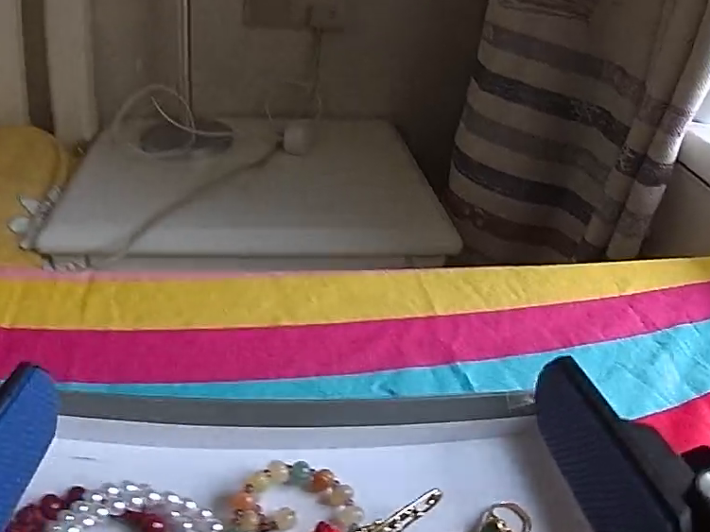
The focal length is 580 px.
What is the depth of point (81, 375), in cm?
28.3
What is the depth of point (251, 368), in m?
0.30
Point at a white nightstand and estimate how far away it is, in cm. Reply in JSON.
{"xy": [354, 202], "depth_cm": 77.4}
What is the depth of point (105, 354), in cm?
30.0
